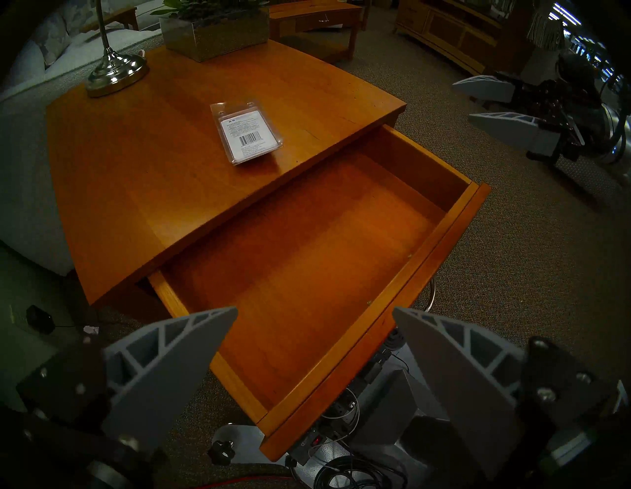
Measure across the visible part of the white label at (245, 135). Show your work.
Real span: about 5.7 cm
Endpoints: (228, 142), (268, 127)
Span in the image = sqrt((268 - 228)^2 + (142 - 127)^2) = 43 px
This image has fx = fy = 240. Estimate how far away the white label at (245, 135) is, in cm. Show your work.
Depth = focal length * real span / span in the image = 240 * 5.7 / 43 = 31.8 cm
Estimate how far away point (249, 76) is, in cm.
42.3
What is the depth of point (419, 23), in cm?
215.4
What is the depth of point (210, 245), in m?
0.350
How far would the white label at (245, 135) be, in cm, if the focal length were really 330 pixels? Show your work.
Depth = focal length * real span / span in the image = 330 * 5.7 / 43 = 43.7 cm
